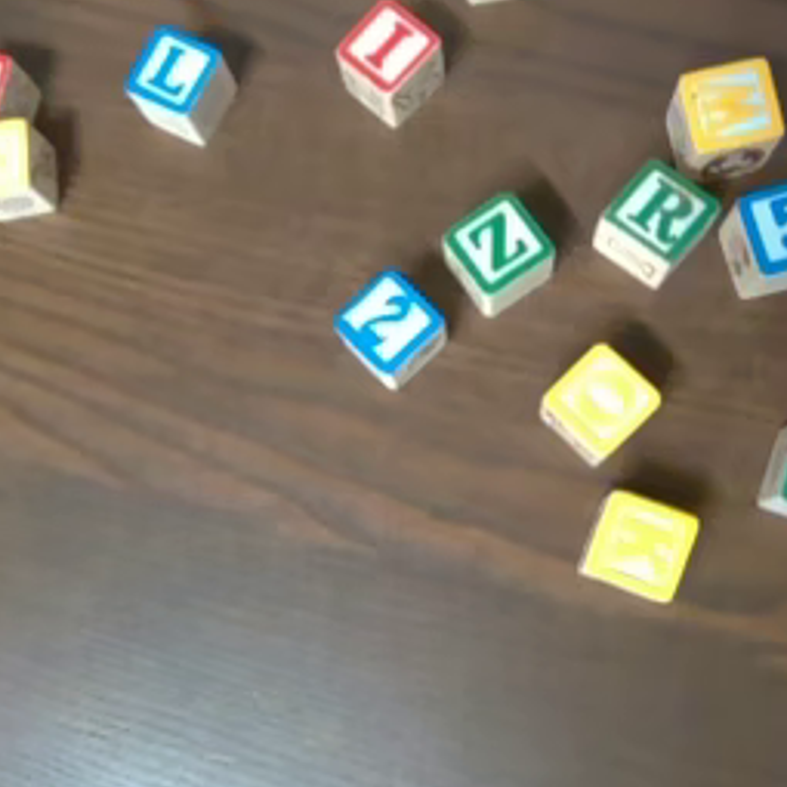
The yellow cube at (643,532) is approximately 3.2 centimetres in width.
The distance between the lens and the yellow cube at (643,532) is 33.8 centimetres.
